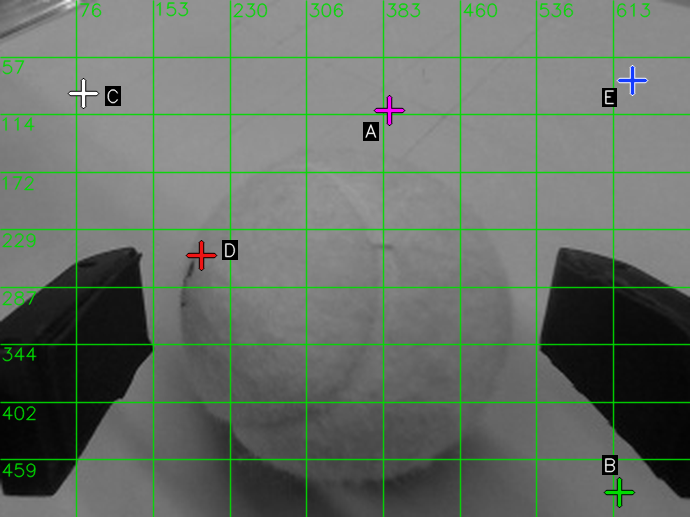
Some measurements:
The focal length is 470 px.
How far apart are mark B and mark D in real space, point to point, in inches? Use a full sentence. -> The actual distance between mark B and mark D is close to 4.4 inches.
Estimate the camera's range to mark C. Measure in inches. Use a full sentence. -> Mark C sits 7.7 inches from the camera.
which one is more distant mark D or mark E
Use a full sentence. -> Of mark D and mark E, the more distant from the viewpoint is mark E.
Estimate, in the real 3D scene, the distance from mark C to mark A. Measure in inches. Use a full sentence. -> The distance of mark C from mark A is about 5.2 inches.
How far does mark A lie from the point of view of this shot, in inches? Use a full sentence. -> Mark A sits 7.8 inches from the camera.
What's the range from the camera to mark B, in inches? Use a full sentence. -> The scene depth at mark B is 4.6 inches.
